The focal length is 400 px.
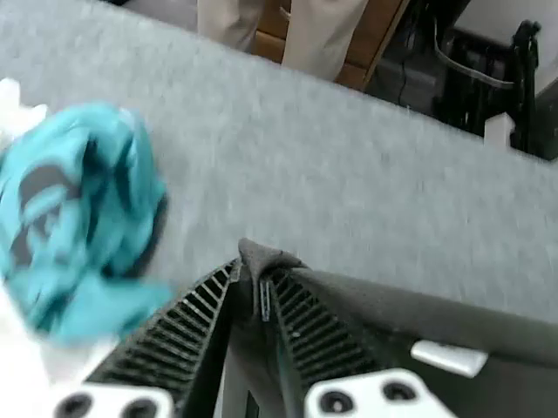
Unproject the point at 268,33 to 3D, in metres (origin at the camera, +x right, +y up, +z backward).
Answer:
(0.000, 0.506, -1.173)

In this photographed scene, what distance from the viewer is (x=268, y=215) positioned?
366 mm

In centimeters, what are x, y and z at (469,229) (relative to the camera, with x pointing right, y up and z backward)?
(19.1, -2.4, -37.9)

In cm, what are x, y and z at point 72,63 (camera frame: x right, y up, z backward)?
(-21.6, 15.7, -43.9)

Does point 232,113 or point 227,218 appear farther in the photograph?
point 232,113

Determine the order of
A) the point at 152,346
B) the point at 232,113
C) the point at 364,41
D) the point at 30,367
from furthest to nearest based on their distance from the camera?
the point at 364,41, the point at 232,113, the point at 30,367, the point at 152,346

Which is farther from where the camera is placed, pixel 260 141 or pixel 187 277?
pixel 260 141

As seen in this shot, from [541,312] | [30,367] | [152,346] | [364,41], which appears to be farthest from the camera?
[364,41]

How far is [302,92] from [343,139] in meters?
0.08

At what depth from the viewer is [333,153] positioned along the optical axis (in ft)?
1.34

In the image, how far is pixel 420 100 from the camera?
4.622 ft

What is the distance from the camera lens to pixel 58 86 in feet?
1.38

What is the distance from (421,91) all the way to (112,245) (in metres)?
1.37

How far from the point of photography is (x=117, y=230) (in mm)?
326

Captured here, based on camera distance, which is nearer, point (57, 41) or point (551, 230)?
point (551, 230)

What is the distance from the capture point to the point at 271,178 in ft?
1.27

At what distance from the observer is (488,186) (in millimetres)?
404

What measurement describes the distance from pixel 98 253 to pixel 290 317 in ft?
0.83

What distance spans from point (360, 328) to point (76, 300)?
25.6cm

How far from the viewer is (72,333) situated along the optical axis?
0.28m

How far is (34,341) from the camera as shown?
29.8 cm

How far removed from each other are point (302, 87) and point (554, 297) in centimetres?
32.1

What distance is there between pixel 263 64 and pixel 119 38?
0.17 m
